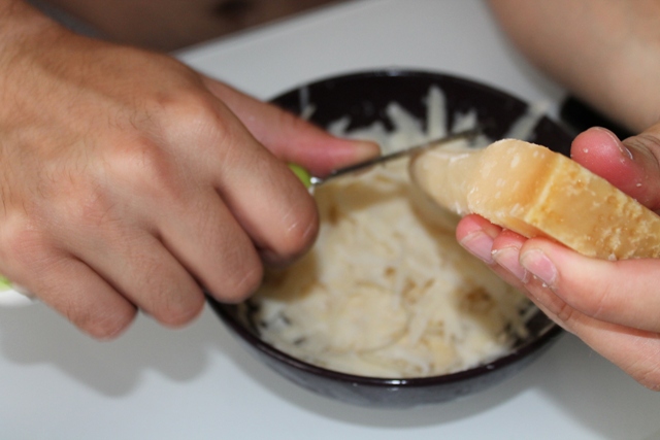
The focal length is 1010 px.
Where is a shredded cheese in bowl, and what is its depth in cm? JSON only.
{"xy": [390, 276], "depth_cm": 47.1}
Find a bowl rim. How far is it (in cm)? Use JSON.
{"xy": [390, 382], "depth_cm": 37.5}
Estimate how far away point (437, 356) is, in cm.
43.5
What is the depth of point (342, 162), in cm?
44.0
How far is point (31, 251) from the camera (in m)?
0.379
